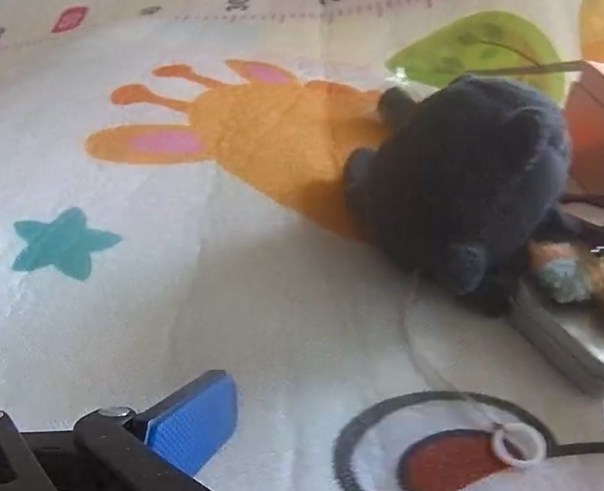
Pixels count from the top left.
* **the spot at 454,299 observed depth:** 23.0 centimeters
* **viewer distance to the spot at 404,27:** 52.9 centimeters
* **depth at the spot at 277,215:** 26.1 centimeters
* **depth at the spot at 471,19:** 50.7 centimeters
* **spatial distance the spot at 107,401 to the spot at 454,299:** 14.1 centimeters
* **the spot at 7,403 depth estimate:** 15.7 centimeters
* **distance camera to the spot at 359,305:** 22.2 centimeters
